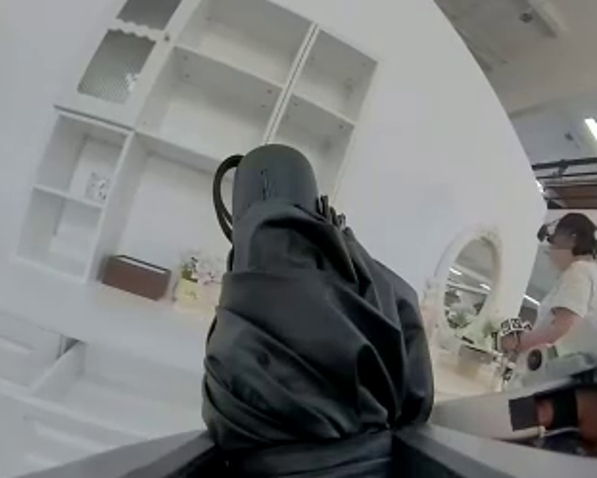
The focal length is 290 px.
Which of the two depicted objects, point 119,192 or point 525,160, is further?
point 525,160

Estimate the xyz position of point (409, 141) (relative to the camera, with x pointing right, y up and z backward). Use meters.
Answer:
(0.550, 0.497, -1.380)

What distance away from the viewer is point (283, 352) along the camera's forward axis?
0.280 feet

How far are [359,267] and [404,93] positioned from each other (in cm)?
155.9

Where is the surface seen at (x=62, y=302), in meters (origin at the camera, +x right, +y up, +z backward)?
(-0.594, -0.143, -0.595)

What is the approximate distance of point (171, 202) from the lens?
1.081 metres

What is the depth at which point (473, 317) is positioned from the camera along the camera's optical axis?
1.529m

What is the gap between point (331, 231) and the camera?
10.4 cm

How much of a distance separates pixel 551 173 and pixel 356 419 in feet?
19.374

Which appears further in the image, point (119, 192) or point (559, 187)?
point (559, 187)

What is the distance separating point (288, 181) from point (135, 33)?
3.535ft

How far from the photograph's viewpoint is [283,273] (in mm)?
96

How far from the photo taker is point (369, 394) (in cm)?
8.4

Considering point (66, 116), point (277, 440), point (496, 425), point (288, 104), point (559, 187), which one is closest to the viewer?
point (277, 440)

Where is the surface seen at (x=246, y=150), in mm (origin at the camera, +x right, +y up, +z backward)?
(-208, 361, -1157)

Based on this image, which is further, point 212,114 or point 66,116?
point 212,114

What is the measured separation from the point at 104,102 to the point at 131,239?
19.80 inches

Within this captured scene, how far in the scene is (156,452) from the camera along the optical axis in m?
0.071

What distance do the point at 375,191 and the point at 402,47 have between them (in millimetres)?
814

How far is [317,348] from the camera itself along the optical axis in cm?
8.5

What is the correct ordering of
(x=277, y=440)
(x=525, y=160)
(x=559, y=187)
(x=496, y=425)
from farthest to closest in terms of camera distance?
(x=559, y=187)
(x=525, y=160)
(x=496, y=425)
(x=277, y=440)

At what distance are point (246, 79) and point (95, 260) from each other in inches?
31.09

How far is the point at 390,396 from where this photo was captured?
8.7 cm
